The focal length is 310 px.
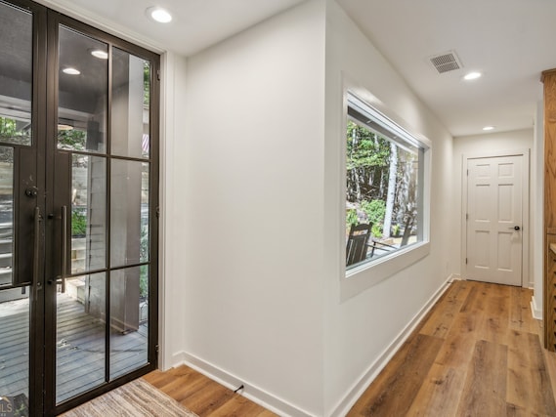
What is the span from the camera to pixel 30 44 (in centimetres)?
170

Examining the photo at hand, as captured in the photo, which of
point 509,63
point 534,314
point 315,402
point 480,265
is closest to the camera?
point 315,402

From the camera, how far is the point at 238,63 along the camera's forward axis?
2.13 m

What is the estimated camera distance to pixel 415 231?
12.4 feet

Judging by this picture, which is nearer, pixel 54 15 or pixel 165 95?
pixel 54 15

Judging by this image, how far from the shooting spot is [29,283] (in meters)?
1.71

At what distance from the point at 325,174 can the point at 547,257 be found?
2459 millimetres

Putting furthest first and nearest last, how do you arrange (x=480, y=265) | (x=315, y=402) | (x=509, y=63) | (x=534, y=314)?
(x=480, y=265), (x=534, y=314), (x=509, y=63), (x=315, y=402)

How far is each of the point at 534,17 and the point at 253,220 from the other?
2.25 meters

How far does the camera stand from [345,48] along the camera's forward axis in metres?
1.96

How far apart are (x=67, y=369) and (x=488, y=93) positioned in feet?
14.8

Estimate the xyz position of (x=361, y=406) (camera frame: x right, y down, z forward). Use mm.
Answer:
(535, 1287, 2025)

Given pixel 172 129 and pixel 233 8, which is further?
pixel 172 129

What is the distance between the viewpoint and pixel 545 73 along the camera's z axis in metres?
2.90

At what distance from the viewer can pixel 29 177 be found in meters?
1.69

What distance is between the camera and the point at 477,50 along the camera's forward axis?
8.18 feet

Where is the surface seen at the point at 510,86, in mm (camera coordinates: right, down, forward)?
(2356, -1242, 3243)

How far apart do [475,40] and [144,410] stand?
11.2 ft

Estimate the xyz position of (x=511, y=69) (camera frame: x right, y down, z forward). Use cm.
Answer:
(208, -124, 285)

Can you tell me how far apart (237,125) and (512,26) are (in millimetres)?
1997

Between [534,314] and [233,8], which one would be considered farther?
[534,314]

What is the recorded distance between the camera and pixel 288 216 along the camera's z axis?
1.88 m

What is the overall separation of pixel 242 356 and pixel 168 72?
218cm
